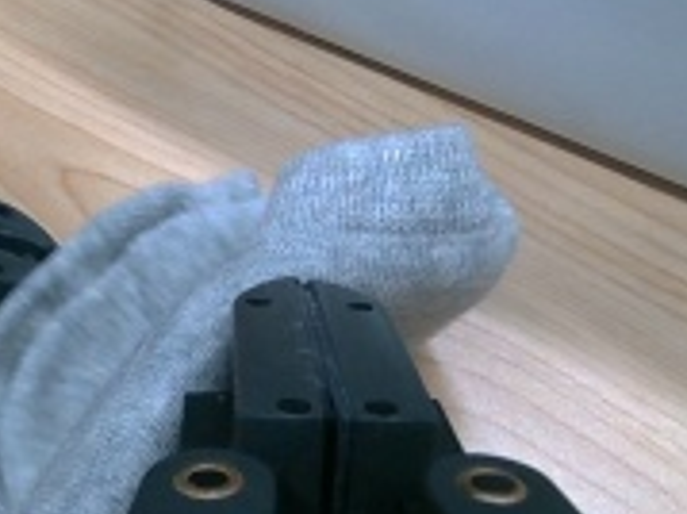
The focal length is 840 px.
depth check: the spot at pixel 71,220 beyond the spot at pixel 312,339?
Yes
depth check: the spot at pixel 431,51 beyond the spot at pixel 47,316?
Yes
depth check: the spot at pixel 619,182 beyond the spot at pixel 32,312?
Yes
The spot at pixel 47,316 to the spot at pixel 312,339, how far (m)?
roughly 0.047 m
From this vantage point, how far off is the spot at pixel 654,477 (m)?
That's 0.139 m.
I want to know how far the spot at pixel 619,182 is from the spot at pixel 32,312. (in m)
My estimate is 0.123 m.
